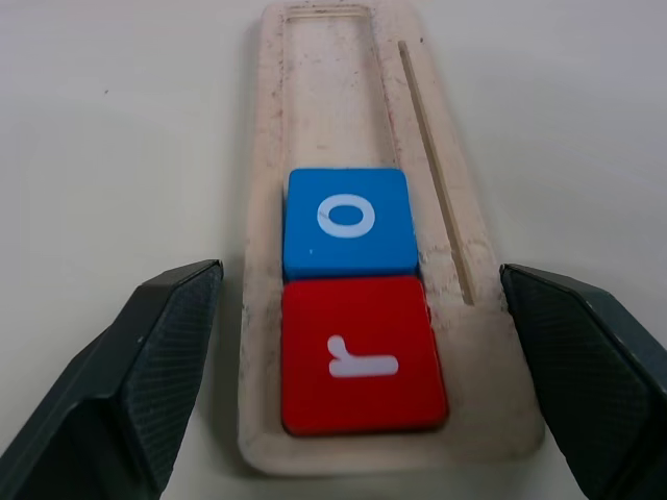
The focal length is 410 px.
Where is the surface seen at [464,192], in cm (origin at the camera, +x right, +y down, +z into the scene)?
(3.6, -1.7, 11.2)

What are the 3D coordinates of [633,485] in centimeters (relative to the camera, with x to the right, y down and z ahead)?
(4.5, 3.5, 6.1)

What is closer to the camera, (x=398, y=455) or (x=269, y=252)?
(x=398, y=455)

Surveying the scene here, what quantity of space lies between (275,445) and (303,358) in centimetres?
1.7

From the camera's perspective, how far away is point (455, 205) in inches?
4.33

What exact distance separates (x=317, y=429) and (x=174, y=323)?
32 mm

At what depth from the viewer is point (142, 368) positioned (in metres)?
0.06

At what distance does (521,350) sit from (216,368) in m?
0.07

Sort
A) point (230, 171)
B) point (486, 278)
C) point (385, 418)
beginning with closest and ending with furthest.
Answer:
point (385, 418)
point (486, 278)
point (230, 171)

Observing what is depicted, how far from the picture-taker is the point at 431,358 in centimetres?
8.2

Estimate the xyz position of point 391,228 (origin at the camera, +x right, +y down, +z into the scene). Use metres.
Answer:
(0.014, -0.006, 0.097)

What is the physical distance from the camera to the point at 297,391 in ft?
0.26

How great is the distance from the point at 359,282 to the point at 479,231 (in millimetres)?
38

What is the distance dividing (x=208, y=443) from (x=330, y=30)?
14.7cm

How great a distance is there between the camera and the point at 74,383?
0.187 feet

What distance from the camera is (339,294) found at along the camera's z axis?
88 mm

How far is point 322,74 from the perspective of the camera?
144 mm

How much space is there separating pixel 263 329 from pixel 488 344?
49 mm

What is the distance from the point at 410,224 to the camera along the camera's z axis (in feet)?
0.32

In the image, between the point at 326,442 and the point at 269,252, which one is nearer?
the point at 326,442

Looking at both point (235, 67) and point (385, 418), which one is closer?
point (385, 418)

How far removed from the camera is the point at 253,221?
0.347ft

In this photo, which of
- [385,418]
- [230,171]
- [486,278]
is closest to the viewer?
[385,418]
